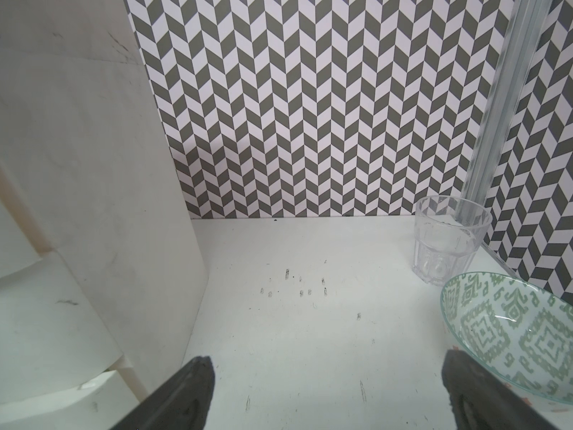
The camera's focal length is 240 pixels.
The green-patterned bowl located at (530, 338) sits 8.7in from the camera.
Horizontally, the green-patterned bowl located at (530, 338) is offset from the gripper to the right.
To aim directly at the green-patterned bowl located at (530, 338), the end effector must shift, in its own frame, down.
